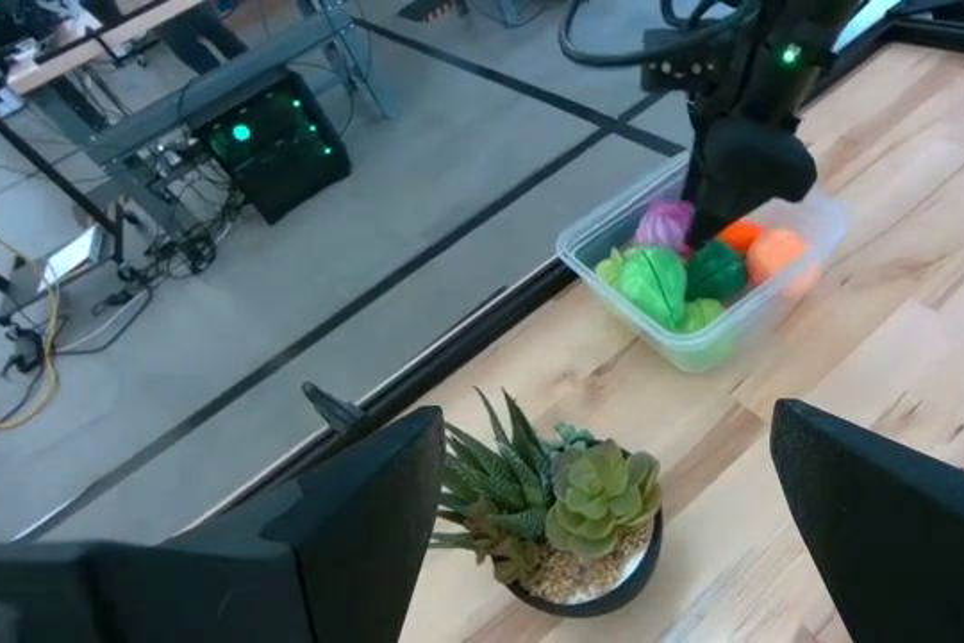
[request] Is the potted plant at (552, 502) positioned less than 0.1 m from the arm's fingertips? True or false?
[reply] false
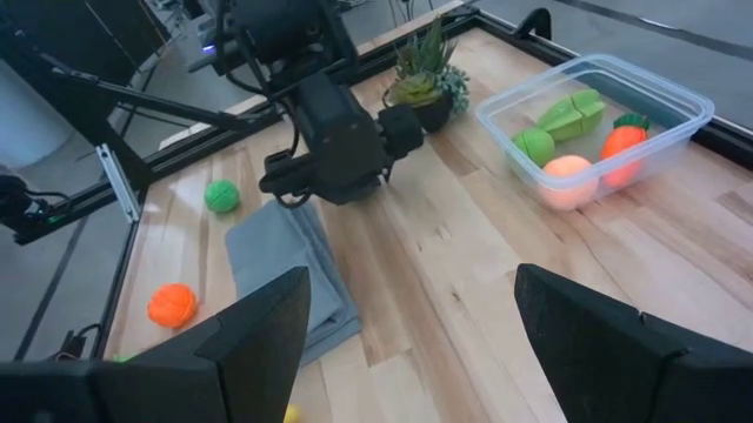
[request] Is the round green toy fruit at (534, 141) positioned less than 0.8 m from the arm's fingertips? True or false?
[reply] true
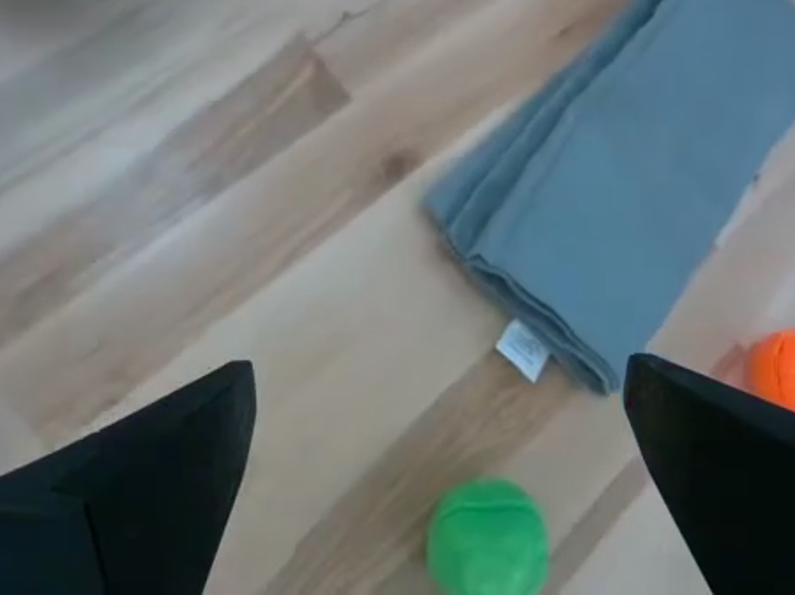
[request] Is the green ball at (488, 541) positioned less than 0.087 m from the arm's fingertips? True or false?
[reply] false
